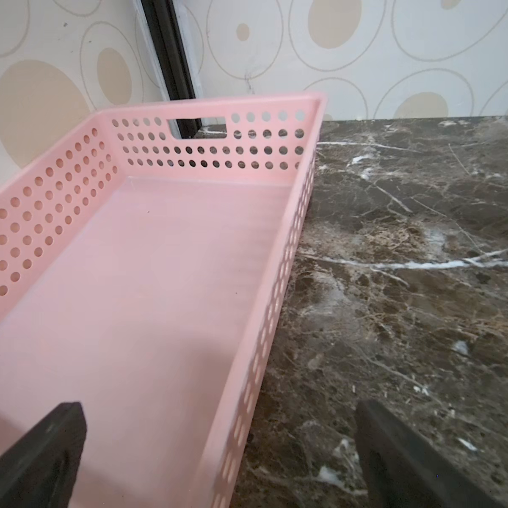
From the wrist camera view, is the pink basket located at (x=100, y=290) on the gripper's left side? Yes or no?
Yes
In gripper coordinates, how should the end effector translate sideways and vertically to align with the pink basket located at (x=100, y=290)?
0.101 m left, 0.048 m down
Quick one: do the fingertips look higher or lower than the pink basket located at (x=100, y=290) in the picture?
Lower
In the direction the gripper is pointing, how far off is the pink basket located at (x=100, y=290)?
0.144 m
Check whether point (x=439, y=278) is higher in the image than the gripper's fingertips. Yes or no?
Yes
